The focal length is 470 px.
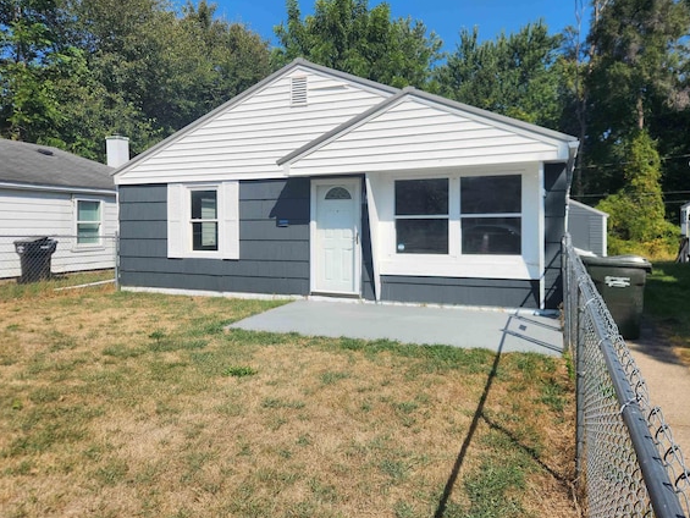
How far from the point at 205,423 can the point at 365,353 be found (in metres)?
2.23

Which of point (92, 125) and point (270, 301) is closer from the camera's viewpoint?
point (270, 301)

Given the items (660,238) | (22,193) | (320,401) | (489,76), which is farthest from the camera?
(489,76)

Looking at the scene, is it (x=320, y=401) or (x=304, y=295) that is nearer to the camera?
(x=320, y=401)

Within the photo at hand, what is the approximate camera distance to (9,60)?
72.2 feet

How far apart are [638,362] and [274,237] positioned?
6.10 metres

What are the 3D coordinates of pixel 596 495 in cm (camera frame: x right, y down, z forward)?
(114, 108, 221)

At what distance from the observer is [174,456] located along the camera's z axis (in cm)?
312

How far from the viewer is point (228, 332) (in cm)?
640

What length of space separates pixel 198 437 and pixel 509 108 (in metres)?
29.6

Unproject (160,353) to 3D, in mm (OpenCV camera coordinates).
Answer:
(-2153, 1102, 5448)

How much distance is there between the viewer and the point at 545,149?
659 cm

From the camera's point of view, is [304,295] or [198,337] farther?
[304,295]

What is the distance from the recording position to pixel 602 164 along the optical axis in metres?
26.1

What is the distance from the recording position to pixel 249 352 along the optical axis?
5.49 m

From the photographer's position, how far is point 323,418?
12.2 feet

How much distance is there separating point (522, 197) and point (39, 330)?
7398mm

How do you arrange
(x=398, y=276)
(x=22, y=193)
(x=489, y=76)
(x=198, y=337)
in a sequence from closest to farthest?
(x=198, y=337) → (x=398, y=276) → (x=22, y=193) → (x=489, y=76)

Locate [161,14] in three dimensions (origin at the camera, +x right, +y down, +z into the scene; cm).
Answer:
(-1057, -1413, 2648)

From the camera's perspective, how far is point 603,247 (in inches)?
604

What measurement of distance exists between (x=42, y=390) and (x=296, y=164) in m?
5.02

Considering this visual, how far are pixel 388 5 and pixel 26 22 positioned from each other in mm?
19065

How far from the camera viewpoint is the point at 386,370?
4830mm
